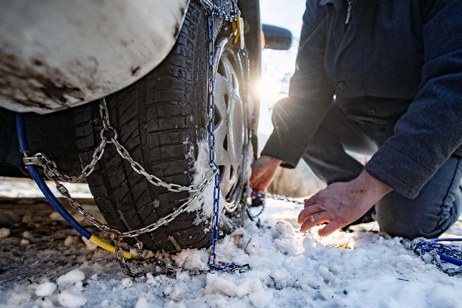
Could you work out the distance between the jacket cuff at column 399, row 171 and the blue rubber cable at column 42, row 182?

69.3 centimetres

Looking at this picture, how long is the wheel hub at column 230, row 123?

40.0 centimetres

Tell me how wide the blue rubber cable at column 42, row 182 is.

1.3 centimetres

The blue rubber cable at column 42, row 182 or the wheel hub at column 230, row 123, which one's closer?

The blue rubber cable

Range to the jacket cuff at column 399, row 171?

74.9 centimetres

